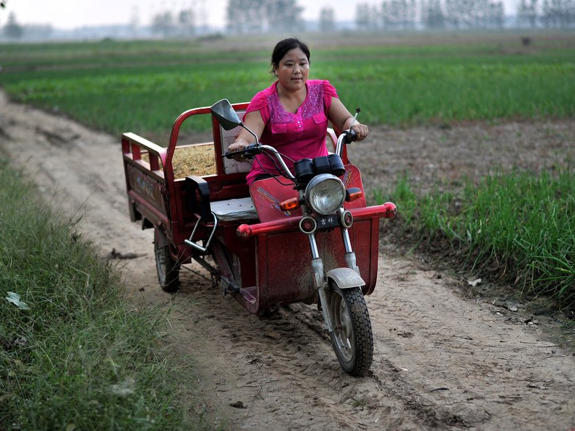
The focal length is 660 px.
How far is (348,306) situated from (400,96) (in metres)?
15.1

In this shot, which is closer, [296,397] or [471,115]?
[296,397]

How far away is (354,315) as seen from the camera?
372 cm

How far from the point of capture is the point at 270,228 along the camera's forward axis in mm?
4010

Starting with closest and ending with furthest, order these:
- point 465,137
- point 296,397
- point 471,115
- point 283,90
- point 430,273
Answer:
1. point 296,397
2. point 283,90
3. point 430,273
4. point 465,137
5. point 471,115

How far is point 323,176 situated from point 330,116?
96 cm

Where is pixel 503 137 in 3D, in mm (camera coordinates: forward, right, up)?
(12135, 3949, 1438)

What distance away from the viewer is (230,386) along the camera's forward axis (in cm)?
392

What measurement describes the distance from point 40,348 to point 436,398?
2.30m

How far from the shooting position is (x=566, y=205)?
5.99 m

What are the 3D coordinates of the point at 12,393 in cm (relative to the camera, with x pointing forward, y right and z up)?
(342, -144, -93)

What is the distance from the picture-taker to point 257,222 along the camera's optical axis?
4551 mm

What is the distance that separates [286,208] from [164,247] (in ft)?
6.47

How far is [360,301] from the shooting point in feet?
12.3

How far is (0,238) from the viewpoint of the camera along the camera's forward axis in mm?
5175

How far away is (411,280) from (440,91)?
1443 cm

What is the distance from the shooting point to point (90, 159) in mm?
11910

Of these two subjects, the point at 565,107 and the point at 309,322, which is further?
the point at 565,107

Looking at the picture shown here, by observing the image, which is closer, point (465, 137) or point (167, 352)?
point (167, 352)

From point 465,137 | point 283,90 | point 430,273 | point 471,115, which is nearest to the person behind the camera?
point 283,90

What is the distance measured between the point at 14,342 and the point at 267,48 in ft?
213

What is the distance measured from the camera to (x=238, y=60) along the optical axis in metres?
45.3

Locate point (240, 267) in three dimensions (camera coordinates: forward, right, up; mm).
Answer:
(4599, -330, -367)
